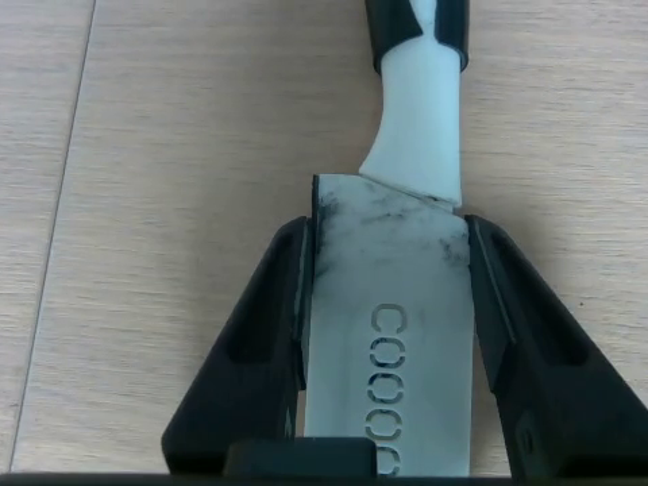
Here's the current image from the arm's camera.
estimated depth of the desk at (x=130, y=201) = 5.3 inches
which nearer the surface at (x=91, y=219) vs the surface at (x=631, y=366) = the surface at (x=631, y=366)
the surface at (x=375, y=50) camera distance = 5.0 inches
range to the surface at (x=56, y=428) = 4.9 inches
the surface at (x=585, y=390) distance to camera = 2.7 inches
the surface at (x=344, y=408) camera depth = 4.4 inches
